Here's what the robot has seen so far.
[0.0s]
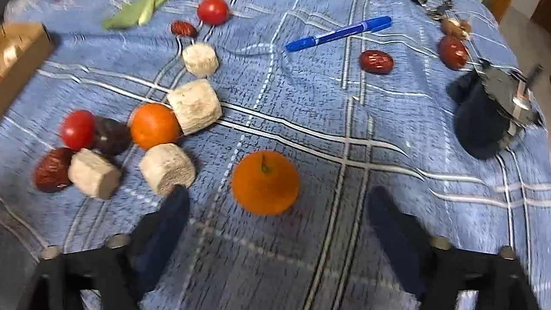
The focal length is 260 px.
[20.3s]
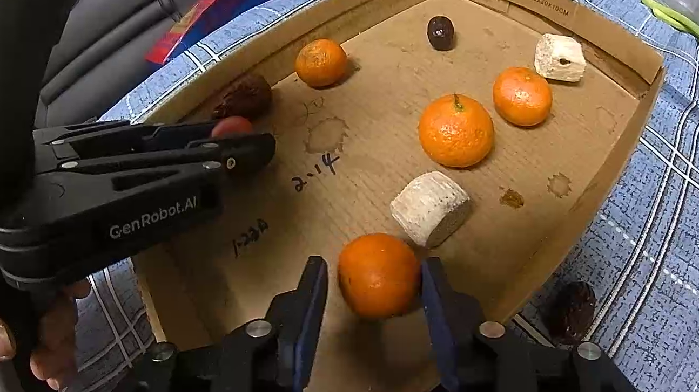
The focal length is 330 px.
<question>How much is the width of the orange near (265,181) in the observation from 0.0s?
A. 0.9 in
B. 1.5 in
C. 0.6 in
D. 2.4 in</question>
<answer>B.</answer>
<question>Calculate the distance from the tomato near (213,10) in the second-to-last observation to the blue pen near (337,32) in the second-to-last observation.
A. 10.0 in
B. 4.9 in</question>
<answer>B.</answer>
